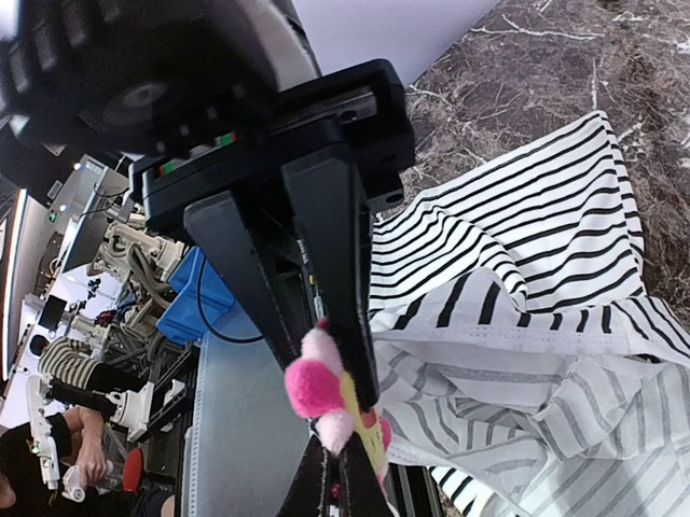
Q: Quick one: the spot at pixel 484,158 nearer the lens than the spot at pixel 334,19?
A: Yes
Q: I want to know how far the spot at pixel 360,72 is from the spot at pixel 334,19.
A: 573 mm
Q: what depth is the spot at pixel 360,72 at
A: 105 mm
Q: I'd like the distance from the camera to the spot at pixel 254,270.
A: 106 mm
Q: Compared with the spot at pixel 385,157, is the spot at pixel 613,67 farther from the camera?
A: Yes
